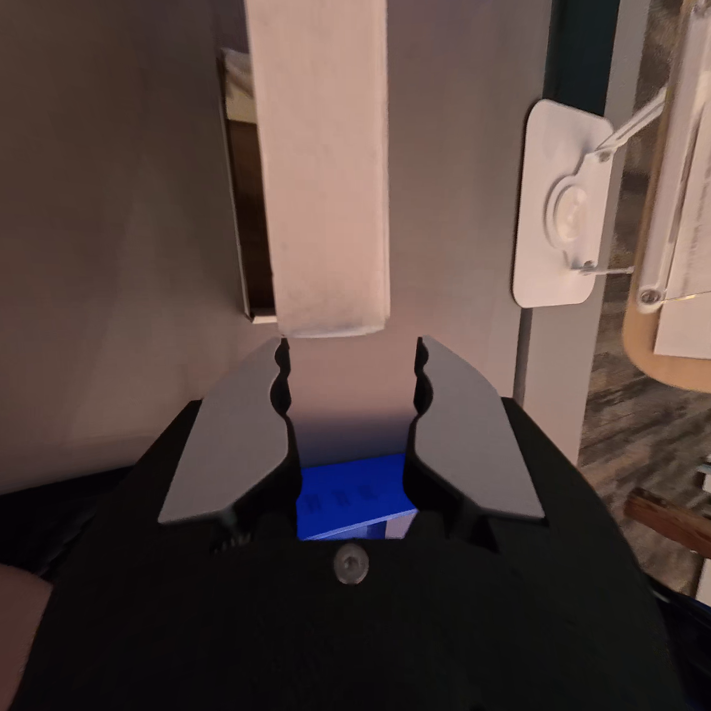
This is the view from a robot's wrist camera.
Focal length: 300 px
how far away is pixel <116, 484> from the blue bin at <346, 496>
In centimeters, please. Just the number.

17.4

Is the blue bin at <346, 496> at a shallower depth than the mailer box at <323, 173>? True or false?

False.

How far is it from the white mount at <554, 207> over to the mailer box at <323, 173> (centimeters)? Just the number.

37.0

